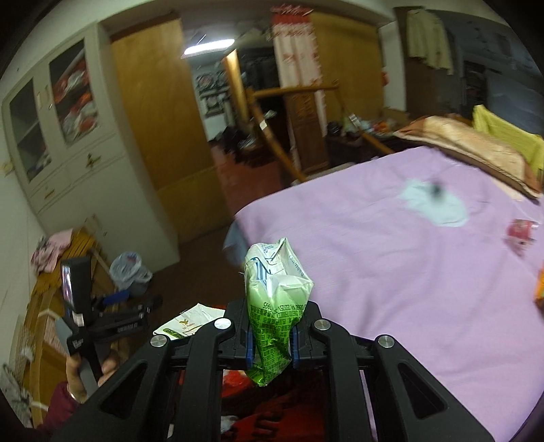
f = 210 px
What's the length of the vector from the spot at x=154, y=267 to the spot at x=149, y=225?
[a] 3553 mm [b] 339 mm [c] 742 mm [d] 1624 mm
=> [b] 339 mm
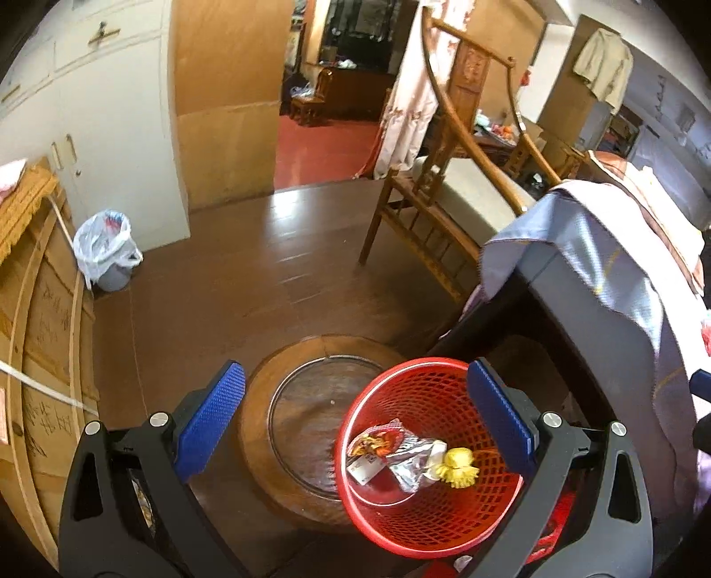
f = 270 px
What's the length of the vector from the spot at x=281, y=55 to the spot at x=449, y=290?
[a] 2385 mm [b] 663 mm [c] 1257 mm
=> [c] 1257 mm
